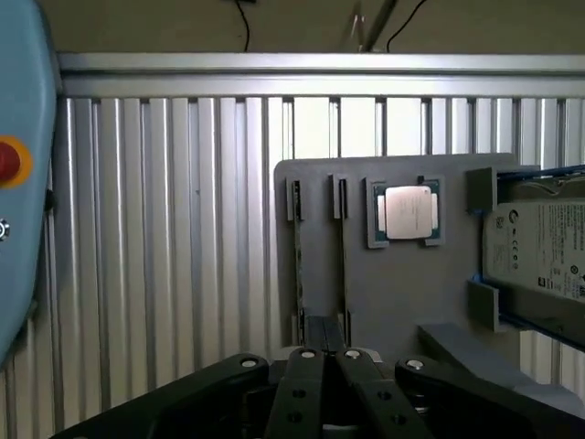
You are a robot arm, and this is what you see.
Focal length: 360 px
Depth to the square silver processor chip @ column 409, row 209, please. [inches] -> 11.5 inches.
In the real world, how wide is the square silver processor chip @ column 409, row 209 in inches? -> 1.7 inches.
